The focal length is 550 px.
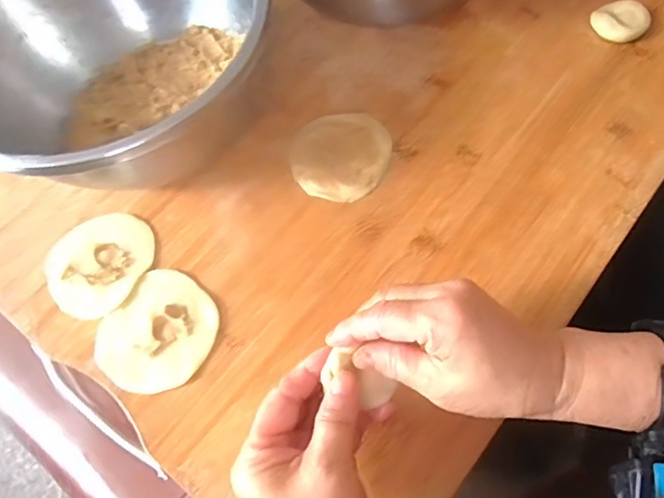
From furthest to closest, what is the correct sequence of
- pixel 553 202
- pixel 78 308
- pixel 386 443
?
pixel 78 308
pixel 553 202
pixel 386 443

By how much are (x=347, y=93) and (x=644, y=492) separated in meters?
0.363

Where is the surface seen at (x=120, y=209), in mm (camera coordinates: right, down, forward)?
(-155, -31, 469)

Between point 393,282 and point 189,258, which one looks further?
point 189,258

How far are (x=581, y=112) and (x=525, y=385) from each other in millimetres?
255

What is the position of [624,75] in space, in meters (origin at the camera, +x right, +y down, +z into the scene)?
(0.246, -0.147, 0.421)

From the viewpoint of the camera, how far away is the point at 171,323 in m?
0.416

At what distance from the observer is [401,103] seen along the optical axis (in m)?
0.460

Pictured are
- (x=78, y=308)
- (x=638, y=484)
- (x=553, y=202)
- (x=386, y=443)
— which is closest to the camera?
(x=638, y=484)

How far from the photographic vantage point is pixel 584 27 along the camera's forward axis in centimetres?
45.2

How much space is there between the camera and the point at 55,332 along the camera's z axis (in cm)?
43.8

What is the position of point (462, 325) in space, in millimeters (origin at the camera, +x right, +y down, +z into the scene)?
(67, 39, 275)

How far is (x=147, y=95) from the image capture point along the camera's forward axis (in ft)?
1.603

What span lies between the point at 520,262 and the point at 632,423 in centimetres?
14.1

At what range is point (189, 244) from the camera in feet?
1.463

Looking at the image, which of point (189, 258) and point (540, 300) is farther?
point (189, 258)

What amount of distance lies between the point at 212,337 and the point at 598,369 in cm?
25.9

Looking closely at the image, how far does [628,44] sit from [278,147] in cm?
31.1

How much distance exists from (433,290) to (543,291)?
117mm

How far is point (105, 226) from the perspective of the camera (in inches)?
18.20

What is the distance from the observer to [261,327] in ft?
1.345

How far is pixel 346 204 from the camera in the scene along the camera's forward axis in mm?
429

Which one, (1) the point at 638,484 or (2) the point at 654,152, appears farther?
(2) the point at 654,152
